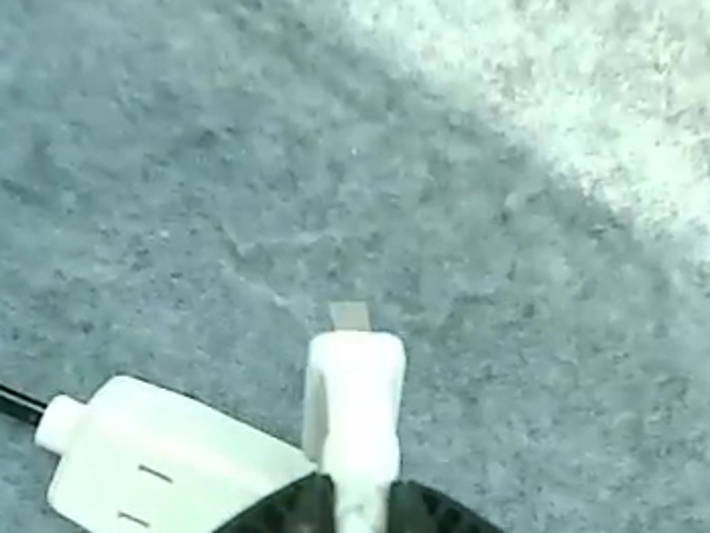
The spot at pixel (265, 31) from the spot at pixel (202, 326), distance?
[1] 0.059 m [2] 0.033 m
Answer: [1] 0.059 m
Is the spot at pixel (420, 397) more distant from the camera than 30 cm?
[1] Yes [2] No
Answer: [2] No
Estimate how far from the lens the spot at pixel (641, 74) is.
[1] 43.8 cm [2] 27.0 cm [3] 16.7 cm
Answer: [3] 16.7 cm
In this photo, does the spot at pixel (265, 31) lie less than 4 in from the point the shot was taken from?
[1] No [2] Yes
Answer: [1] No
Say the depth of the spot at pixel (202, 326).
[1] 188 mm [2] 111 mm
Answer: [1] 188 mm
